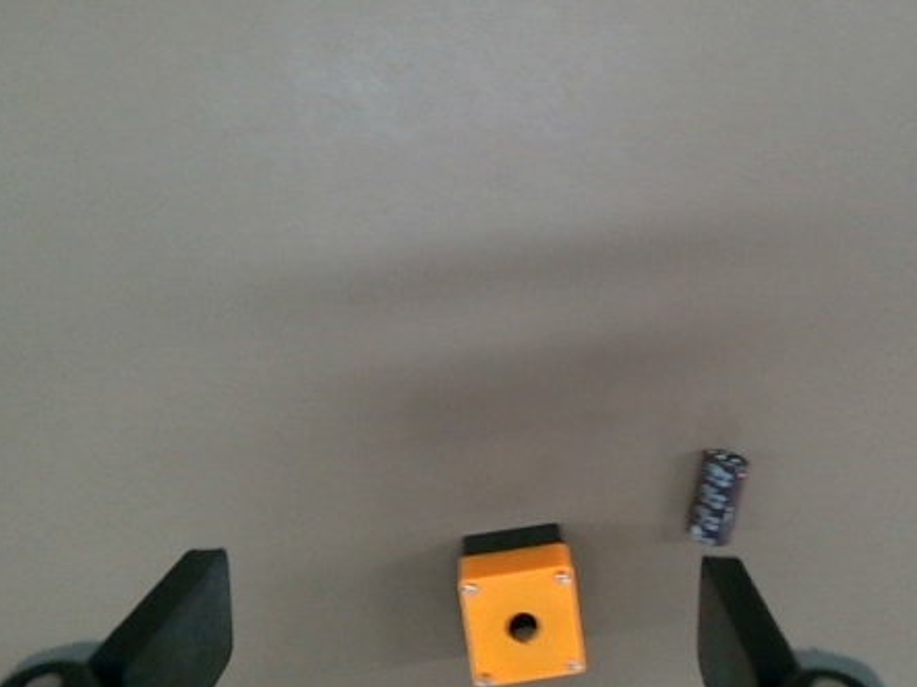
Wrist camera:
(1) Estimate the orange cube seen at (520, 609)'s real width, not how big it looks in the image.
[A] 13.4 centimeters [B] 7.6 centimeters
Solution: B
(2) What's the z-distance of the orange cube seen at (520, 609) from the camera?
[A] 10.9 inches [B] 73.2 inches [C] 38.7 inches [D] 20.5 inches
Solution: D
